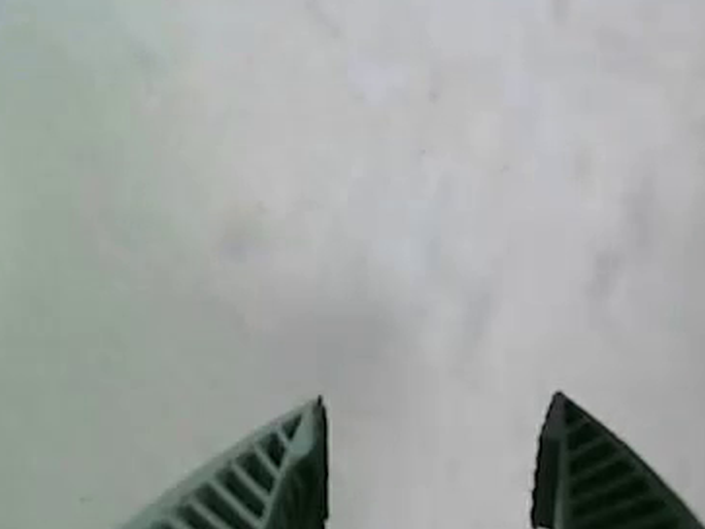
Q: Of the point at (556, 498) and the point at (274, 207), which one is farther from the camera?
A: The point at (274, 207).
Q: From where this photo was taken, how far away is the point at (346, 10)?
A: Approximately 0.17 m.
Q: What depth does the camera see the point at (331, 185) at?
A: Approximately 0.17 m.
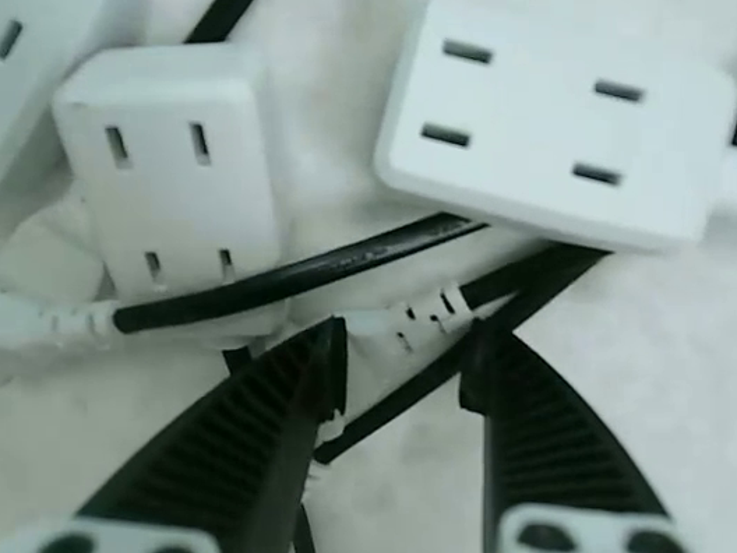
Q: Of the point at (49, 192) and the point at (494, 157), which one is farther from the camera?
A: The point at (49, 192).
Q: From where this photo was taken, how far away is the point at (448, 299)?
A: Approximately 0.12 m.
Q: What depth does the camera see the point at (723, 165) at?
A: Approximately 0.09 m.
